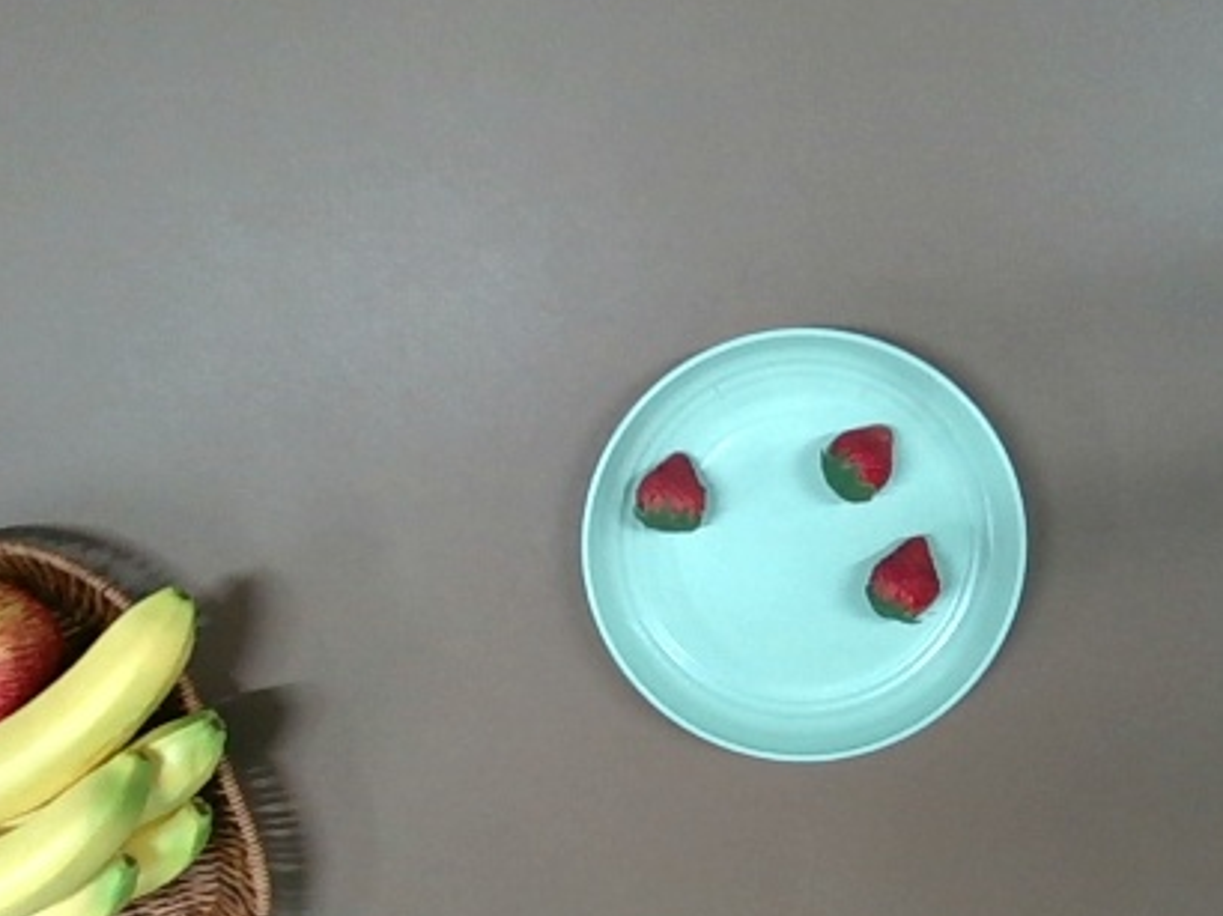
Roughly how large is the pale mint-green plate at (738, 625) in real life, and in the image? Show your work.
Physical size ~ 19.9 cm
Edge pixels: (583, 544), (1024, 544)
Size in pixels = 1024 - 583 = 441 px
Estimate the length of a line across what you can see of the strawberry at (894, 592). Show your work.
Physical size ~ 3.3 cm
Edge pixels: (874, 609), (932, 563)
Size in pixels = sqrt((932 - 874)**2 + (609 - 563)**2) = 74 px
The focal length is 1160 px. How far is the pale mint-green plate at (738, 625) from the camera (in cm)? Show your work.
Depth = focal length * physical size / size in pixels = 1160 * 19.9 / 441 = 52.3 cm
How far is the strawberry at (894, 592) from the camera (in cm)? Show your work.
Depth = focal length * physical size / size in pixels = 1160 * 3.3 / 74 = 51.7 cm
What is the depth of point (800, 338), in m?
0.500
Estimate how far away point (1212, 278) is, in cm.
50.3
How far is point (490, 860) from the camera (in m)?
0.598
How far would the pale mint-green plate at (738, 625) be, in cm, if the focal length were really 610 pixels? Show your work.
Depth = focal length * physical size / size in pixels = 610 * 19.9 / 441 = 27.5 cm
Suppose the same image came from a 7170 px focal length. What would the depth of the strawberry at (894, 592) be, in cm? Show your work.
Depth = focal length * physical size / size in pixels = 7170 * 3.3 / 74 = 319.7 cm
